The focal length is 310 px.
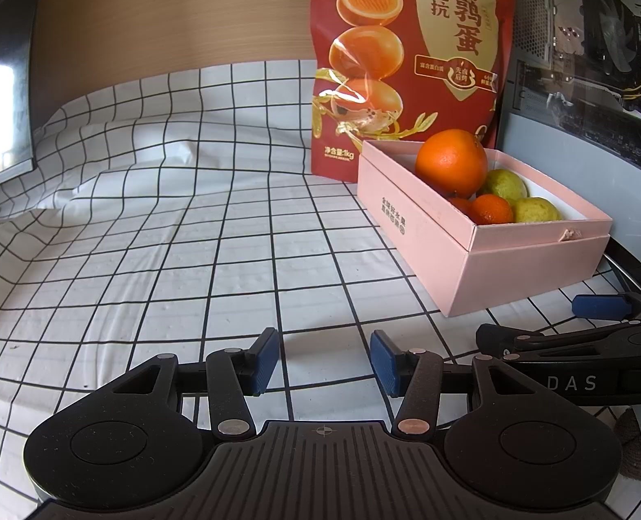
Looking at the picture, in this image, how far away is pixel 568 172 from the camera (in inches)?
10.33

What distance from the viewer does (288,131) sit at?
1.336 ft

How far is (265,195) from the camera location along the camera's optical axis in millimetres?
347

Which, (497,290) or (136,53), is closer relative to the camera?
(497,290)

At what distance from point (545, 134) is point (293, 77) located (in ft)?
1.145

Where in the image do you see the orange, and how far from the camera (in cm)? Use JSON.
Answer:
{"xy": [452, 163], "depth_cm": 24.7}

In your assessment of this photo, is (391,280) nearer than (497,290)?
No

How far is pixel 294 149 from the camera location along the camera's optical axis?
0.393 meters

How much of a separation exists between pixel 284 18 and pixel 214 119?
18.0cm

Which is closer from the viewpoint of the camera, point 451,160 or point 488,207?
point 488,207

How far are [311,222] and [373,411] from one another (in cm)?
19.5

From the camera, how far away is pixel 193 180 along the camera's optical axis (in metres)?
0.347

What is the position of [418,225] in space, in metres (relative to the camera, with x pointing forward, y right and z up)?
(0.211, 0.070, 0.025)

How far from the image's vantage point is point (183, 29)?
306 millimetres

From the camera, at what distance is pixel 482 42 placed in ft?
0.866

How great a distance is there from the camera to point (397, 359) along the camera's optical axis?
0.105 meters

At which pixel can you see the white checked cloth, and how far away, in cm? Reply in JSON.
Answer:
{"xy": [179, 240], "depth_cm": 26.3}

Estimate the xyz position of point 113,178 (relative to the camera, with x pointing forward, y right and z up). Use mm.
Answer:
(313, -263, 104)

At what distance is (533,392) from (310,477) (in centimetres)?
6.2
